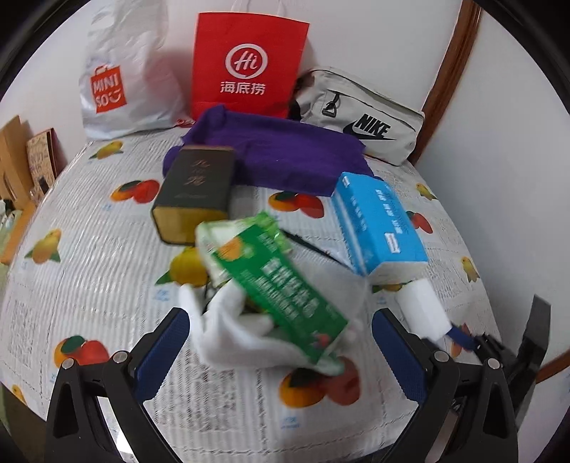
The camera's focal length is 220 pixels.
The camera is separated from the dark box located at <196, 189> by 8.0 inches.
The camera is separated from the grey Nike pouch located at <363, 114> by 16.2 inches.
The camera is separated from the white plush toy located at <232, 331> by 5.2 inches.
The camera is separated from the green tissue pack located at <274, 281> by 6.7 inches.
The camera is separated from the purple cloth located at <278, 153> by 15.1 inches.
